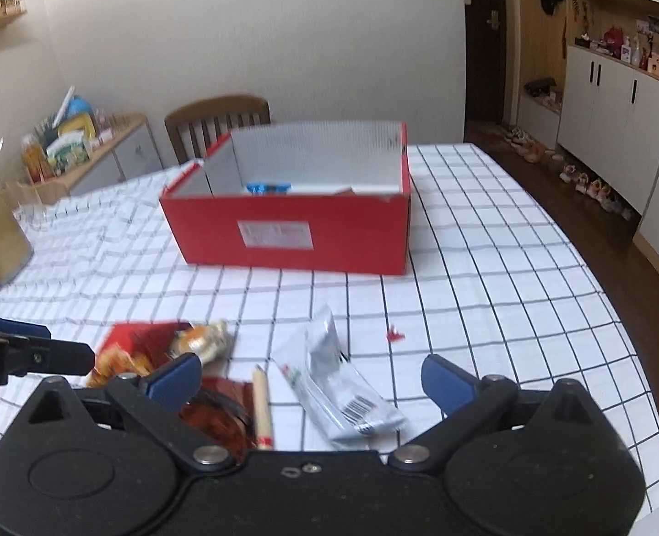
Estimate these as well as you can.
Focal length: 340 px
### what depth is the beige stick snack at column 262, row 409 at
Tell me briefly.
Looks like 26.1 centimetres.

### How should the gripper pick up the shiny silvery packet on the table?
Pinch it gently by a crumpled edge so that the wrapper doesn't tear and whatever is inside isn't crushed.

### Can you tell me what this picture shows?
A black gripper with blue pads reaches over a table with a checked cloth, where several packets lie in front of an open box, with a chair and cabinets in the background.

